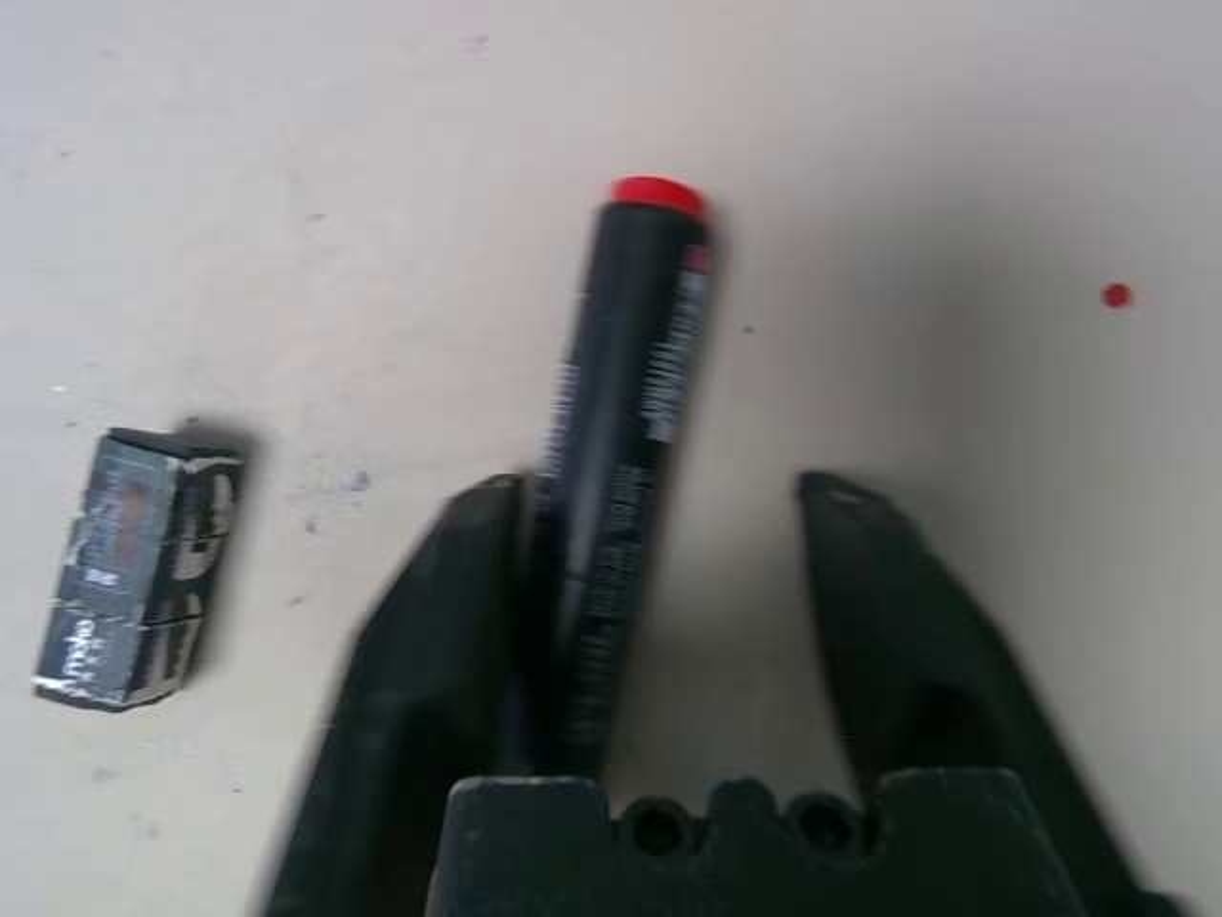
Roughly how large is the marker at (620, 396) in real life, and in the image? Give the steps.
Real size ≈ 8.6 cm
Edge pixels: (542, 739), (670, 182)
Apparent size = √((670 − 542)² + (739 − 182)²) = 572 px
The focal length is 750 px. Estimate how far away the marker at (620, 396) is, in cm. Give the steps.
Distance = focal length × real size / apparent size = 750 × 8.6 / 572 = 11.3 cm
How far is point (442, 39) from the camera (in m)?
0.13
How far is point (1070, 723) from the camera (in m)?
0.12
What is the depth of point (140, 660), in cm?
11.3
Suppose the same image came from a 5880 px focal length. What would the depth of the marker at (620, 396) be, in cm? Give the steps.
Distance = focal length × real size / apparent size = 5880 × 8.6 / 572 = 88.4 cm
